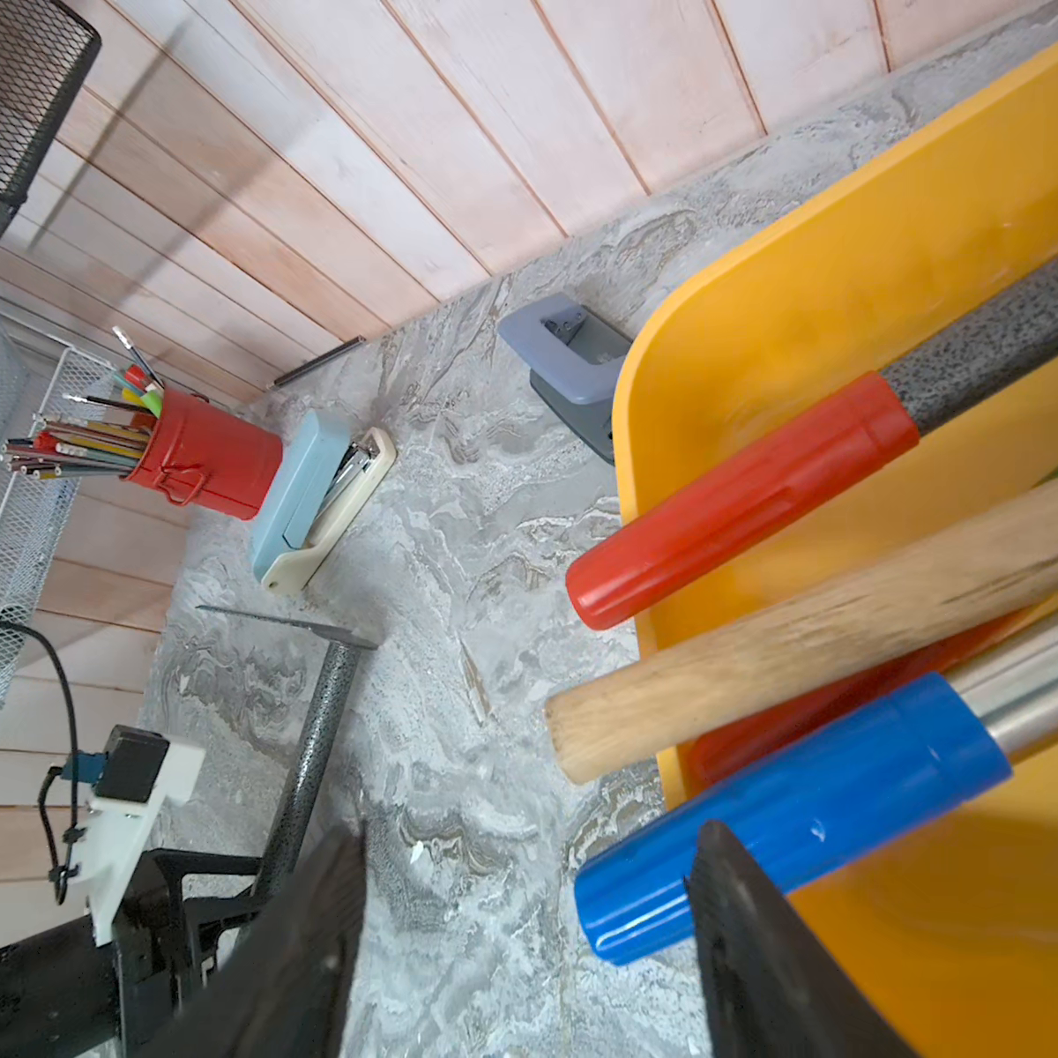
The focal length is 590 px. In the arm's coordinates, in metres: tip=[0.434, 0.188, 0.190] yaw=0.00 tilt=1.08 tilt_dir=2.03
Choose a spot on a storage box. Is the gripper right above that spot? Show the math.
Storage box: at (770, 302)
Spot straight below the gripper: (834, 842)
Gap right in the picture ≈ 0.028 m, ignoring height (the point only appears left of the landing spot because of the viewpoint)
Gap up in the picture ≈ 0.185 m
Picture right, in the arm's axes = (cos(yaw), sin(yaw)) = (cos(0.00), sin(0.00)) = (1.000, 0.000)
Picture up, in the arm's axes = (-sin(yaw), cos(yaw)) = (0.000, 1.000)
Move = gap right × picture right + gap up × picture up = 0.028 × (1.000, 0.000) + 0.185 × (0.000, 1.000) = (0.028, 0.185) m
Goal = tip + move = (0.434, 0.188) + (0.028, 0.185) = (0.462, 0.373) m
Distance to move = √(0.028² + 0.185²) = 0.187 m
Lined up (within 0.02 m)? 0.187 ≥ 0.02, so no
